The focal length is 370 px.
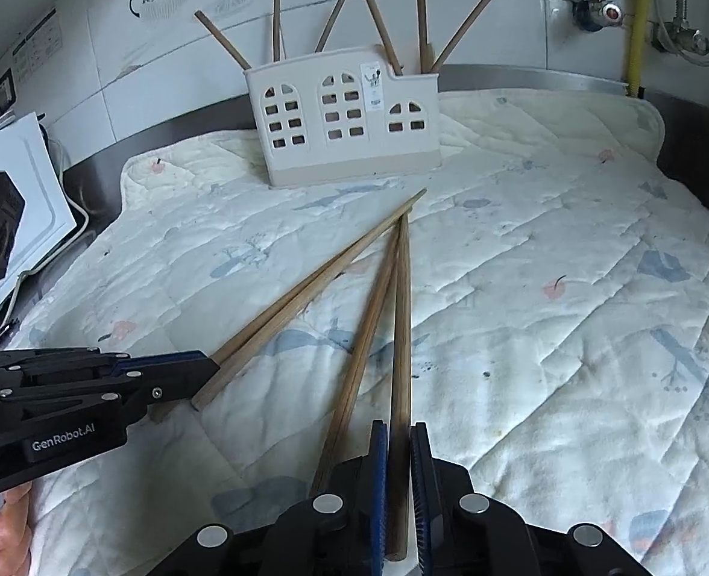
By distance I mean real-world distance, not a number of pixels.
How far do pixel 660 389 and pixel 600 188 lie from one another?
259mm

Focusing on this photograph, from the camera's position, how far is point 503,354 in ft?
0.523

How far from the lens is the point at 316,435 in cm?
14.4

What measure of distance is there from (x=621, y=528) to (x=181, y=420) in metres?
0.196

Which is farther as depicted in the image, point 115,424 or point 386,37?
point 386,37

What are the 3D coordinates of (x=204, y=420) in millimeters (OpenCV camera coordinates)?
(-73, 61, 159)

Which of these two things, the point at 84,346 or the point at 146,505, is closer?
the point at 146,505

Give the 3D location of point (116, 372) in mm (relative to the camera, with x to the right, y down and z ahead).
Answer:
(-114, 35, 146)

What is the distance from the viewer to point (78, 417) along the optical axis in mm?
93

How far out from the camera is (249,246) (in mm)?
293

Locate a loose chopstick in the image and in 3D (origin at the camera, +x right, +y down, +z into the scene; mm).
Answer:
(362, 345), at (4, 27, 176)

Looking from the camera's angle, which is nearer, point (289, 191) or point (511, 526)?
point (511, 526)

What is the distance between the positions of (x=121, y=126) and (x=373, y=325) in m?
0.589

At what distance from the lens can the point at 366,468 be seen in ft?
0.284

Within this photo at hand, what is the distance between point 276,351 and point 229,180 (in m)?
0.360

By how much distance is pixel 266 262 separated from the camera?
268mm

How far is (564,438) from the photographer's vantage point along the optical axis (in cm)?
11.8

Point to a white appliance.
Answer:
[21, 184]

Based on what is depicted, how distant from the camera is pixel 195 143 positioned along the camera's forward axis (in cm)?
46.8

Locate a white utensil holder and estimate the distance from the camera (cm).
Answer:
(340, 117), 34.8 cm
